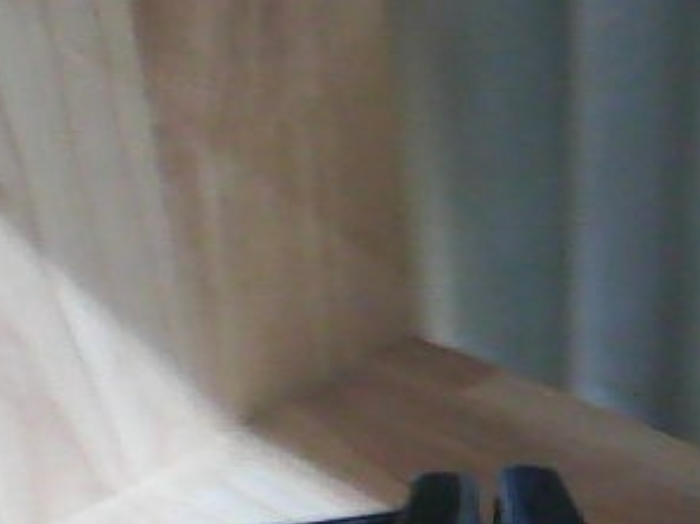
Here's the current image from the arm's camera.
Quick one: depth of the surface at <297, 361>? 45.6cm
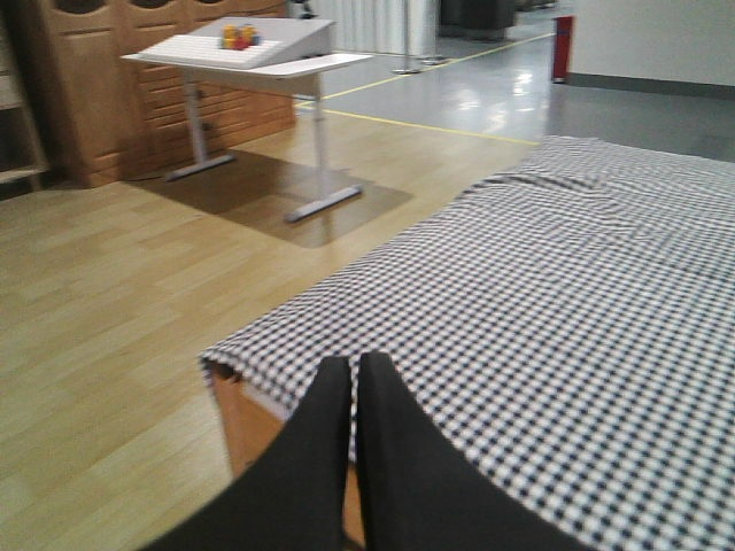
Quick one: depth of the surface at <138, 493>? 127.1cm
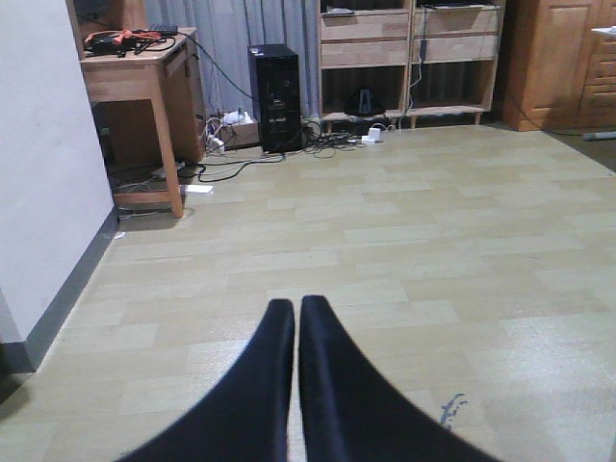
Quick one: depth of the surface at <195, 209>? 229.1cm
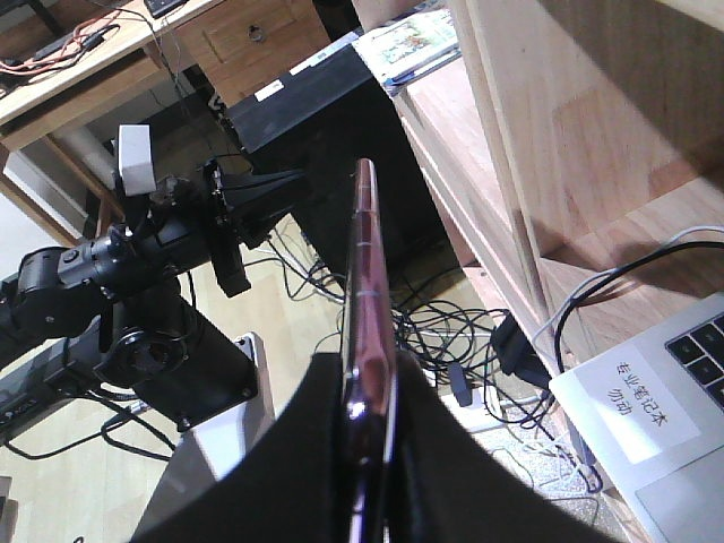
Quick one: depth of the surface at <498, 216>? 58.3cm
